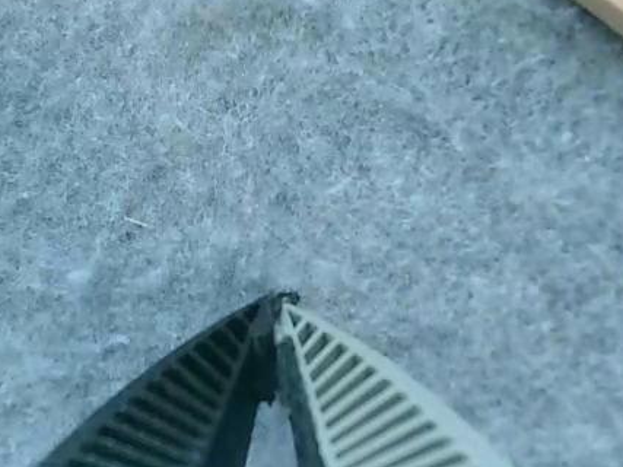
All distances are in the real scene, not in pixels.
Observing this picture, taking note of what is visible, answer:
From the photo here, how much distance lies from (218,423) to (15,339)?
78mm

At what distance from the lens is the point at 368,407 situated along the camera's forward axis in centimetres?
9.4

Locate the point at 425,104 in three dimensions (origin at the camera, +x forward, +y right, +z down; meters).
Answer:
(0.133, 0.023, -0.026)

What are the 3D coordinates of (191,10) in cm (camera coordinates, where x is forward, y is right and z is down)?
(14.6, -2.7, -5.0)

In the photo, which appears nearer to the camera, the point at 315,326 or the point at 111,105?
the point at 315,326

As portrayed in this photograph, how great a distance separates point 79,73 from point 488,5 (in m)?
0.092

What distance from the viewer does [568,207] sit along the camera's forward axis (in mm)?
126

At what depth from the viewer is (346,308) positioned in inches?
5.30

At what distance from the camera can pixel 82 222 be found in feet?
0.491

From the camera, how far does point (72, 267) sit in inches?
5.89

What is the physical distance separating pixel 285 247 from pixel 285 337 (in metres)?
0.027

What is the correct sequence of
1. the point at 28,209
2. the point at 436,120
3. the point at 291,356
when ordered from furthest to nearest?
the point at 28,209 > the point at 436,120 > the point at 291,356

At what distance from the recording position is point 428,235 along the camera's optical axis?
13.2 cm

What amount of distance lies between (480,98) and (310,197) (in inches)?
1.55

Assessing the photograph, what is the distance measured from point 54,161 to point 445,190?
89mm

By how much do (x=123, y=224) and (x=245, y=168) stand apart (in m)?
0.031

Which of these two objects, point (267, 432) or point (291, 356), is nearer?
point (291, 356)

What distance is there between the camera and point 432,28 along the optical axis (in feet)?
0.439

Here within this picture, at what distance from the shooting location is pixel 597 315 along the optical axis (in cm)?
12.4

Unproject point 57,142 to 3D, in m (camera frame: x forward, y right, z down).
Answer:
(0.152, -0.059, -0.021)

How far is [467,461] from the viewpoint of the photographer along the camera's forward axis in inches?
3.29

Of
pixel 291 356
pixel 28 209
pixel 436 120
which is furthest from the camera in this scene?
pixel 28 209
